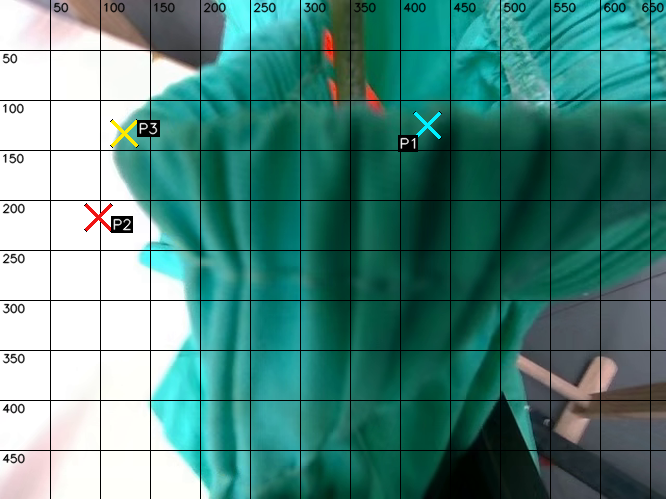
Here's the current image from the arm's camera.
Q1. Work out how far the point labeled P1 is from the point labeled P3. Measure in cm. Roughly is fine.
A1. 4 centimetres

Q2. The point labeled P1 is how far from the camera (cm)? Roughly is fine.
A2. 5 centimetres

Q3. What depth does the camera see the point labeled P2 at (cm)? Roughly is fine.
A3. 37 centimetres

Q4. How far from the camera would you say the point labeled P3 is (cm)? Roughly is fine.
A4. 5 centimetres

